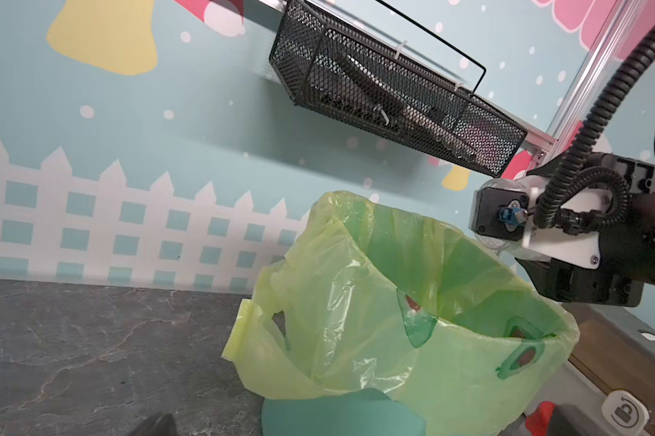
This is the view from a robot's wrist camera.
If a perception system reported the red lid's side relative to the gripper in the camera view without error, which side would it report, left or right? right
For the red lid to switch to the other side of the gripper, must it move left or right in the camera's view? left
